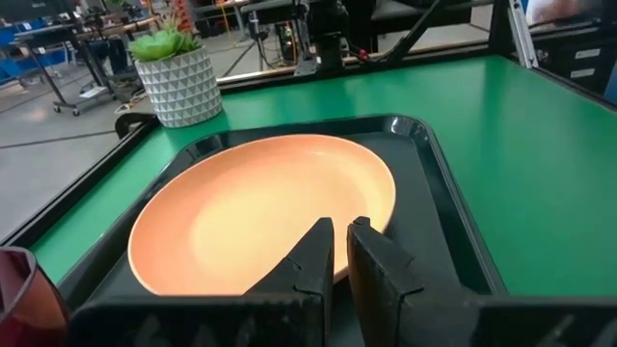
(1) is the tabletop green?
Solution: yes, it's green
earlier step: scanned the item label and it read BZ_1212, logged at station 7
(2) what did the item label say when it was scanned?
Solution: the label read BZ_1212.
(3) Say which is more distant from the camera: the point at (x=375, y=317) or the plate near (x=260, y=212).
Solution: I'd go with the plate near (x=260, y=212).
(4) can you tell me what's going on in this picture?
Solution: a black gripper is over an orange oval plate on a black tray, with a potted green plant and part of a dark red cup nearby on a green table.
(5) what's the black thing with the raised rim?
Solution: a black tray
